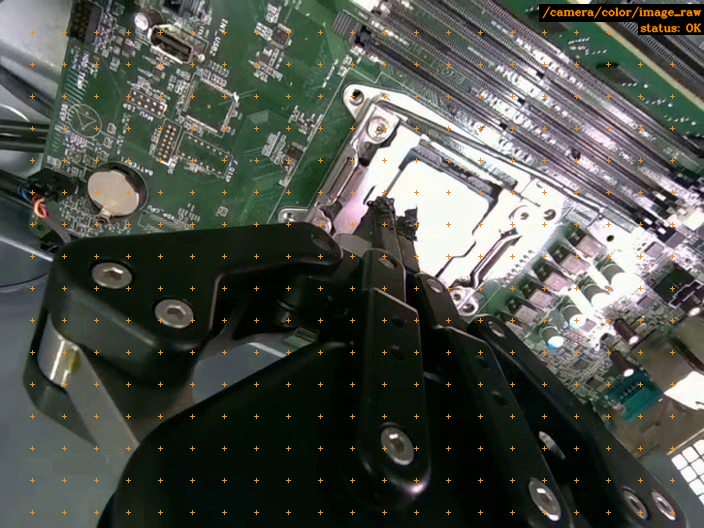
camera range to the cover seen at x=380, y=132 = 6.3 inches
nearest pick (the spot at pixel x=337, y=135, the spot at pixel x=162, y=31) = the spot at pixel x=162, y=31
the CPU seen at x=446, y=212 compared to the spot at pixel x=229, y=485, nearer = the spot at pixel x=229, y=485
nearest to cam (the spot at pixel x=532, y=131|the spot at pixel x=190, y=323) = the spot at pixel x=190, y=323
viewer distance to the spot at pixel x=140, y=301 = 2.8 inches
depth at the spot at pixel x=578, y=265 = 7.4 inches
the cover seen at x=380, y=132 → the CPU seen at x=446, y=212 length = 1.6 inches
